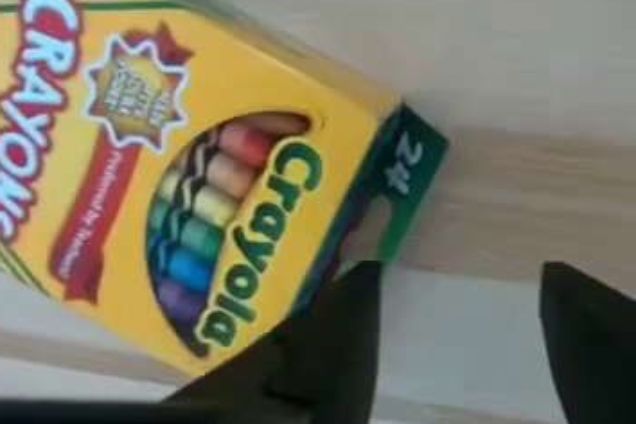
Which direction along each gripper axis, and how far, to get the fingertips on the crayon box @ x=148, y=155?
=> Left by 62mm / up by 21mm / forward by 15mm
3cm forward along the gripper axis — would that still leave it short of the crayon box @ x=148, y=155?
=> No
